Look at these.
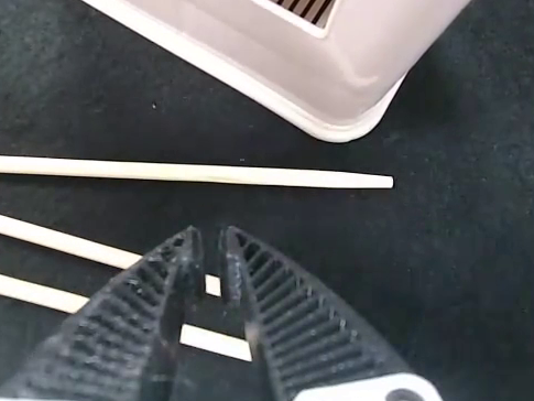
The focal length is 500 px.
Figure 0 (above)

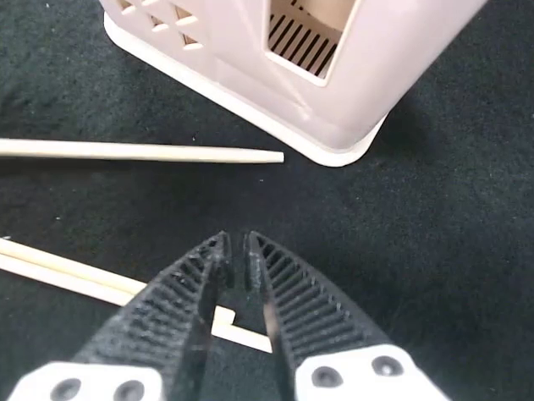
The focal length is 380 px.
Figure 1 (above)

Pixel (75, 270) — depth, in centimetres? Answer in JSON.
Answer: {"result_cm": 16.2}
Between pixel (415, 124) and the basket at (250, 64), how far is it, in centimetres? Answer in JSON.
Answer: {"result_cm": 8.8}
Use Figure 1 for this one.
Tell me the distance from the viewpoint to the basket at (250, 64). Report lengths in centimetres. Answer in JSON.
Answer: {"result_cm": 13.8}
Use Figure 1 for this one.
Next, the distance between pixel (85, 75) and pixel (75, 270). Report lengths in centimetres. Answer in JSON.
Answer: {"result_cm": 9.1}
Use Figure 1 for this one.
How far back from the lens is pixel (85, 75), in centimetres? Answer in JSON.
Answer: {"result_cm": 18.1}
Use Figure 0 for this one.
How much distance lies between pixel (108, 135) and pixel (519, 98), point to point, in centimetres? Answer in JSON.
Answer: {"result_cm": 14.7}
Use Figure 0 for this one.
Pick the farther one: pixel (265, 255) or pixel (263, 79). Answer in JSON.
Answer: {"result": "pixel (263, 79)"}
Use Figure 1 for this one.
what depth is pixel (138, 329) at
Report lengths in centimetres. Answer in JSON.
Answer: {"result_cm": 8.8}
